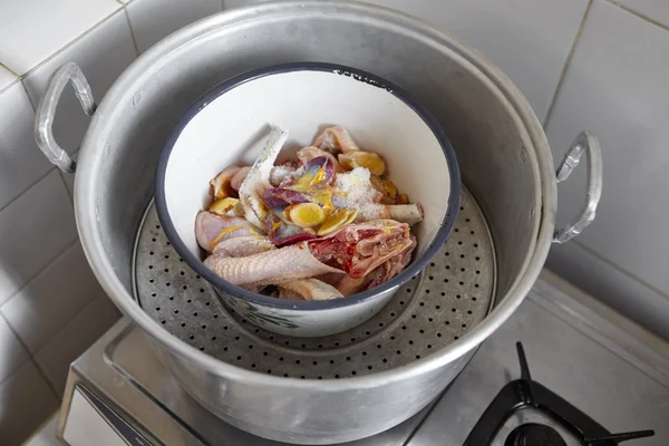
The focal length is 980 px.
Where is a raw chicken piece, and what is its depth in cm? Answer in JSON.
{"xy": [318, 255], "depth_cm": 74.0}
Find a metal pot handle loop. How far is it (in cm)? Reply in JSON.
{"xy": [592, 183], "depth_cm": 67.9}
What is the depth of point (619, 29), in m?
0.754
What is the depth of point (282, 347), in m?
0.770
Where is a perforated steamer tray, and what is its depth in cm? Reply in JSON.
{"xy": [330, 355], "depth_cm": 76.5}
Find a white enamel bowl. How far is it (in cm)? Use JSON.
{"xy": [304, 118], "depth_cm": 82.8}
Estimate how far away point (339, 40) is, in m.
0.822
